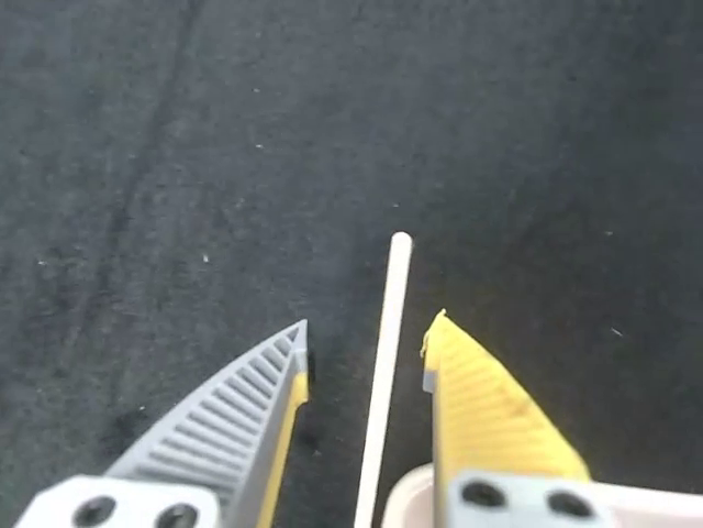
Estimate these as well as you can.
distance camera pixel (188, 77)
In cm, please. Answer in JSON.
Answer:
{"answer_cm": 13.4}
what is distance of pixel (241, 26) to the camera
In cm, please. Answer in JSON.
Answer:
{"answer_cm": 13.2}
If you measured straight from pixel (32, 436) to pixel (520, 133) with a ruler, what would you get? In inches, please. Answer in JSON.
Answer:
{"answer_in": 6.8}
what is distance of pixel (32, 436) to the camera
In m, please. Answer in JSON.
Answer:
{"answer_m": 0.155}
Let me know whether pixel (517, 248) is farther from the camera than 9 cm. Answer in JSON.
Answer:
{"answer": true}
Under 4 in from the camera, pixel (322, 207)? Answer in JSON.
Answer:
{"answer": false}
